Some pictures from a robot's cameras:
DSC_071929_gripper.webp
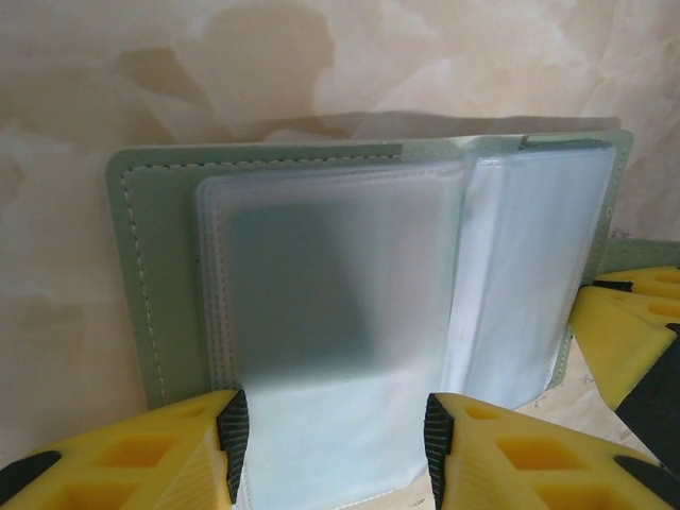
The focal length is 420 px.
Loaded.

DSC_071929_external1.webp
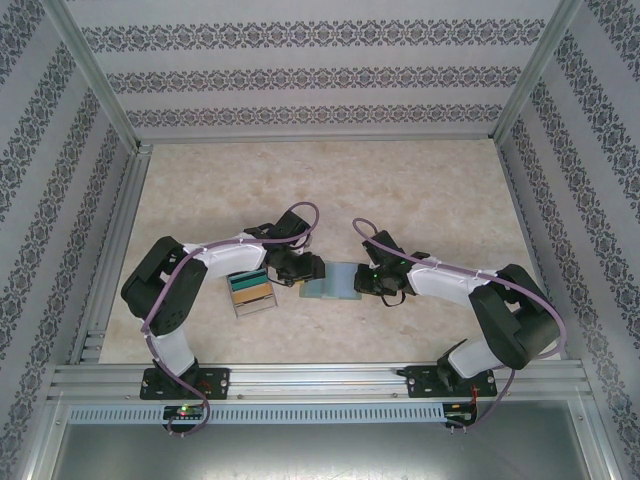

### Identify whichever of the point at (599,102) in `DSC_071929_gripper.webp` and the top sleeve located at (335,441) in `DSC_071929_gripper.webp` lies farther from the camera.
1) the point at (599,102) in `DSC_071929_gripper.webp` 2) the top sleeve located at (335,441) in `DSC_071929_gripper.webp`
1

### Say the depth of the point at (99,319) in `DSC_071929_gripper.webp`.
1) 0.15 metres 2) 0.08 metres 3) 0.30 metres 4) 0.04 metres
2

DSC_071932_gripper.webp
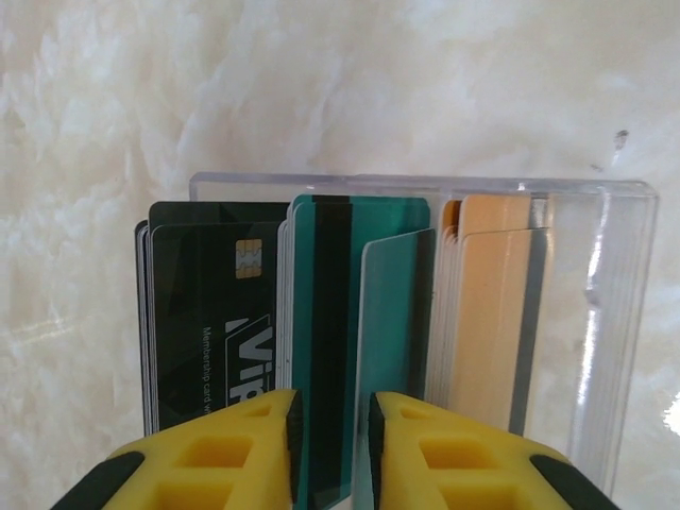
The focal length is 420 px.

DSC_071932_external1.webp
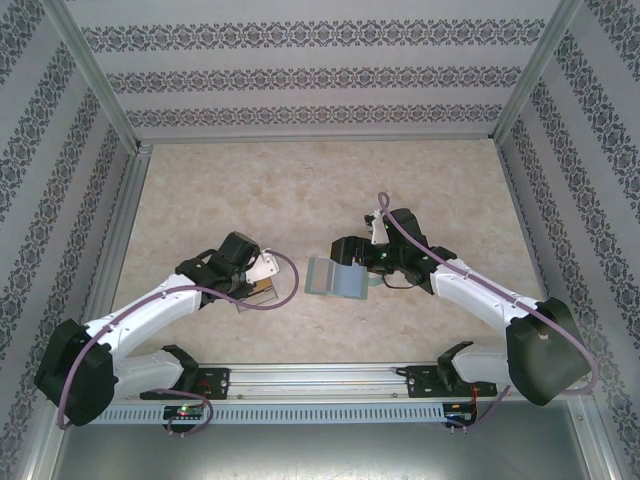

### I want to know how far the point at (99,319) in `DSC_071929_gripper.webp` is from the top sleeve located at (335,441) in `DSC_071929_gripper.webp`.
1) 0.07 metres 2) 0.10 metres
1

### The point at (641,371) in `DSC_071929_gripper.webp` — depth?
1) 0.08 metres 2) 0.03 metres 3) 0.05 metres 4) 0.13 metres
4

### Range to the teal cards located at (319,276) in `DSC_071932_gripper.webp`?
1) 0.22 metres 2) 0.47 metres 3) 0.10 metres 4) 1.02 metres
3

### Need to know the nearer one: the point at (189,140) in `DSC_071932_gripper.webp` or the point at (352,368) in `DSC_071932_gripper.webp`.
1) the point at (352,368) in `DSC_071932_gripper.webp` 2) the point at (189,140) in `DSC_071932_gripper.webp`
1

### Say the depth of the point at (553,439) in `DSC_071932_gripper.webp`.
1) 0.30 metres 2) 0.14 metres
2

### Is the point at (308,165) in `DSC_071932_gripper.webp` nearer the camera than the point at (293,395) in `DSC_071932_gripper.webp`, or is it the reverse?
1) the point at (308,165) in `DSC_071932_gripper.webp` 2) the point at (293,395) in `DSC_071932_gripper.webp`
2

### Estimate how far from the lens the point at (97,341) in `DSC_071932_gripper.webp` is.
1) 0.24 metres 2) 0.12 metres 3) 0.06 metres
1

